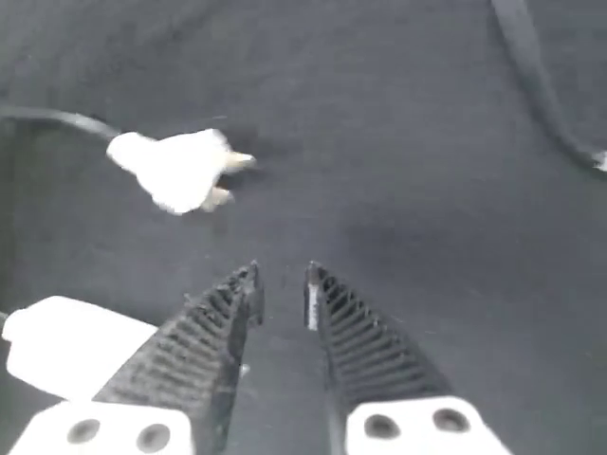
How much deeper does the surface at (524, 302) sit in the image than the surface at (177, 202)? Reply in plain English.
Looks like 24 mm.
Quick one: depth of the surface at (247, 75)? Reply in plain English.
Close to 150 mm.
I want to know how far the surface at (416, 87) is from the camera. Reply in plain English.
Maybe 149 mm.
